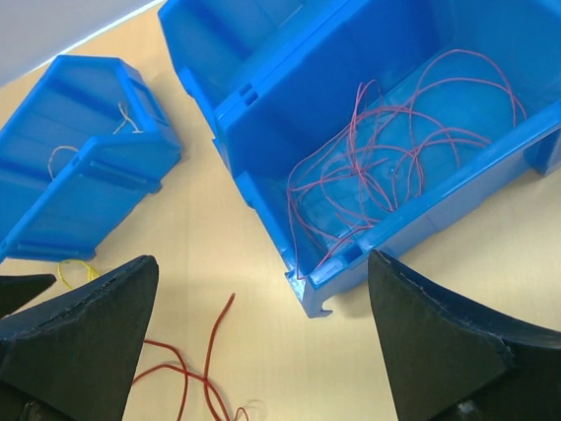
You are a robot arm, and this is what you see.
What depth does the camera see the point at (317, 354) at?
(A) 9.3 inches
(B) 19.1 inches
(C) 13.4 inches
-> (C) 13.4 inches
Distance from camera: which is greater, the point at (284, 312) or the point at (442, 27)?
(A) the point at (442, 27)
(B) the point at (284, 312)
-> (B) the point at (284, 312)
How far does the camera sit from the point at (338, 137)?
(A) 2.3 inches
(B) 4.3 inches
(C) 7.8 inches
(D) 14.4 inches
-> (D) 14.4 inches
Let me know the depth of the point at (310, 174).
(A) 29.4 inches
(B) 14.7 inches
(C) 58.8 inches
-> (B) 14.7 inches
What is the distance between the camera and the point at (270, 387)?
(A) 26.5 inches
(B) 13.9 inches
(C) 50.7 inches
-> (B) 13.9 inches
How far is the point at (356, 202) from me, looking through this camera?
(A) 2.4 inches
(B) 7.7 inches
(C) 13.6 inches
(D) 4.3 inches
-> (C) 13.6 inches
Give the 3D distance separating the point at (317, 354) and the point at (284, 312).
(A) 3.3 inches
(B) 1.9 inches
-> (B) 1.9 inches
